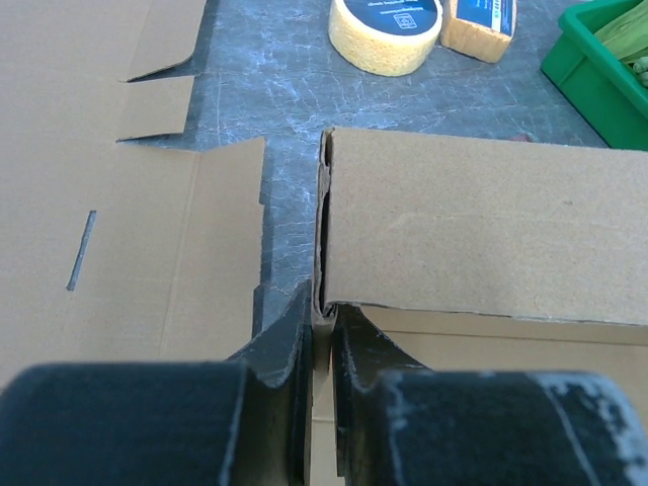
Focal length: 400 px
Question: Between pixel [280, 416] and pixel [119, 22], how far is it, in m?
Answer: ~0.414 m

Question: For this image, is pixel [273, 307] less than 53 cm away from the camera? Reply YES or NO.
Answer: YES

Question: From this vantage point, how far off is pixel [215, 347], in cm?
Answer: It's roughly 25.5 cm from the lens.

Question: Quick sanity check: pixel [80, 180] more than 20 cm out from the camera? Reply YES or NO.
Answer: YES

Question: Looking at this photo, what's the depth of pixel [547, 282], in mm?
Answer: About 95 mm.

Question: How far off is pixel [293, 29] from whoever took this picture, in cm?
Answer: It's 39.2 cm away.

